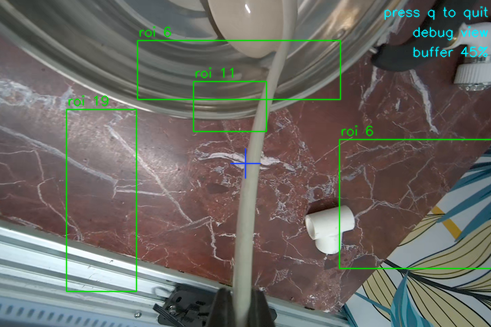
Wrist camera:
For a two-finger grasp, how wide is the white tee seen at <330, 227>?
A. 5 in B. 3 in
B
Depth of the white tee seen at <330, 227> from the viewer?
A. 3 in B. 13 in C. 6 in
B
